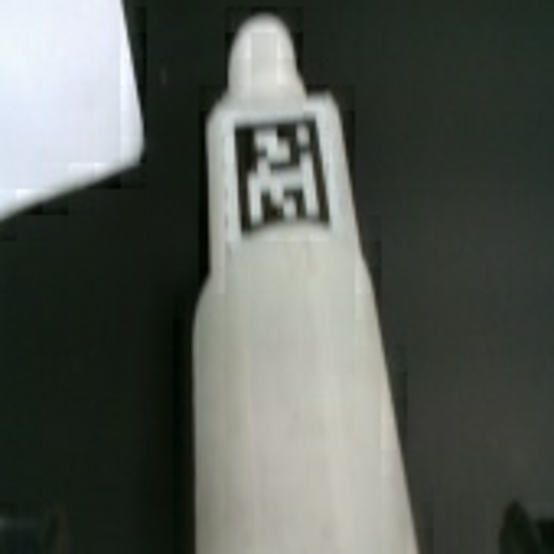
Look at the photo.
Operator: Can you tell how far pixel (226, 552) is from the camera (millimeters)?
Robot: ~84 mm
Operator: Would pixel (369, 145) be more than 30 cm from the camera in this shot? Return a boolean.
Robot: false
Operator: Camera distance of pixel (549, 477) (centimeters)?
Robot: ~13.5 cm
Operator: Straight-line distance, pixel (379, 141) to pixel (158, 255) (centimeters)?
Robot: ~7.1 cm
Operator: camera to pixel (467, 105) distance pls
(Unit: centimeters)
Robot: ~16.7 cm
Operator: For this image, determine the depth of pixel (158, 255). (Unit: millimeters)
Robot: ~144 mm
